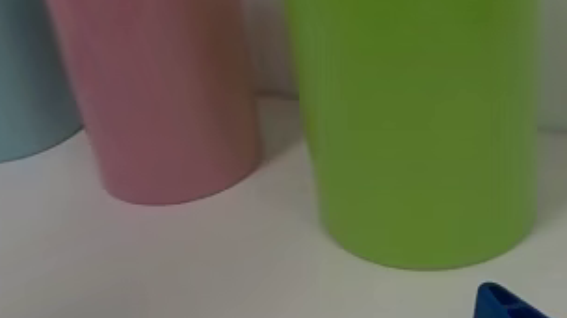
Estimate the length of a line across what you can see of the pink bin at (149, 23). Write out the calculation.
True span ≈ 13.6 cm
Edges: (68, 64), (244, 37)
Span in pixels = √((244 − 68)² + (64 − 37)²) = 178 px
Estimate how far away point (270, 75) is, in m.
0.723
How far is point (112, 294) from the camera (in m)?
0.507
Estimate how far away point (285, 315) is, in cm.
45.6
